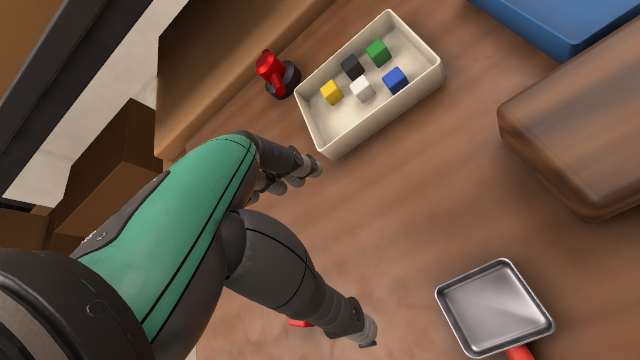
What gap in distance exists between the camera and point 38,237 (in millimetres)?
1471

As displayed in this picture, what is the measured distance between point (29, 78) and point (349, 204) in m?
0.610

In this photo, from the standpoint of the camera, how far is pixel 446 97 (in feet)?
1.122

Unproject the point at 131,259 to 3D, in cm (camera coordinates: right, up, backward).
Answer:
(-4.7, -2.0, -7.1)

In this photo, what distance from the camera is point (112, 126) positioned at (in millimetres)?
1429

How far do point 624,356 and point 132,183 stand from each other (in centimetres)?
152.8

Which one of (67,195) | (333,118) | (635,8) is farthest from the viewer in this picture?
(67,195)

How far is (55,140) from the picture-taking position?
3813 millimetres

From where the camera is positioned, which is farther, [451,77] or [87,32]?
[87,32]

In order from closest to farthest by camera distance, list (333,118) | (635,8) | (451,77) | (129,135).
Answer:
1. (635,8)
2. (451,77)
3. (333,118)
4. (129,135)

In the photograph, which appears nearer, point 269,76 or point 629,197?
point 629,197

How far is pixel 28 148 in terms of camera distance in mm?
640

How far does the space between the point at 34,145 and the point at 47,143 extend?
14.386 ft

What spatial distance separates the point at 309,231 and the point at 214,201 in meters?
0.303

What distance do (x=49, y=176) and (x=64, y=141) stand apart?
49.7cm

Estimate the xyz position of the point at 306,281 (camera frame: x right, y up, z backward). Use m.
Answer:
(-0.005, -0.040, -0.112)

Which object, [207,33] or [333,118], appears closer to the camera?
[333,118]

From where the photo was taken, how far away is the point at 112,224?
0.271 feet

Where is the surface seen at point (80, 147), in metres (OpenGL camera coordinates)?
(-3.357, 0.456, -4.004)

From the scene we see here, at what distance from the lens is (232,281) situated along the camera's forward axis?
9.6 cm

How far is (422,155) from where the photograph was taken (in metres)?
0.334

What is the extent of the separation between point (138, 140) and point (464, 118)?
4.613 ft

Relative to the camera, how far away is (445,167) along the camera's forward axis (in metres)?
0.314
